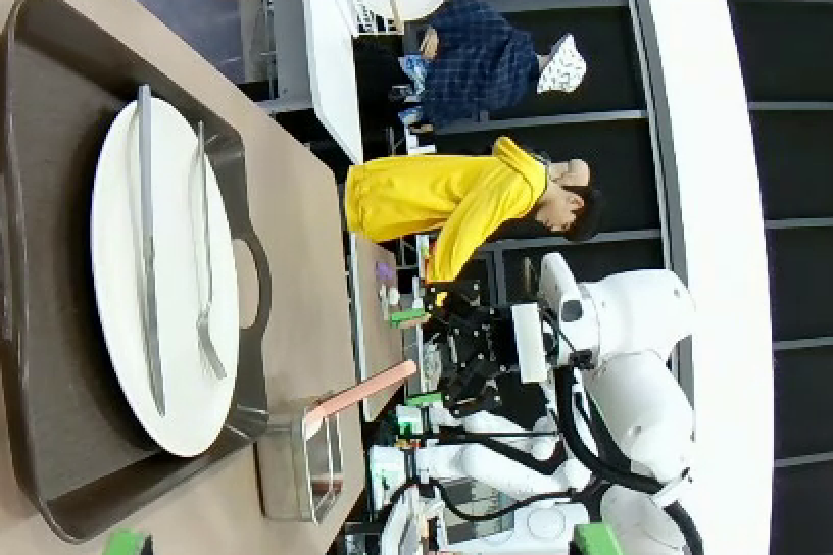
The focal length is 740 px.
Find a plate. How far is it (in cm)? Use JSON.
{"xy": [162, 276], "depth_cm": 51.4}
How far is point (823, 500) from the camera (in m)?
4.173
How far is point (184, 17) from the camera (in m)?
2.460
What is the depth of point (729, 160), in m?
4.198
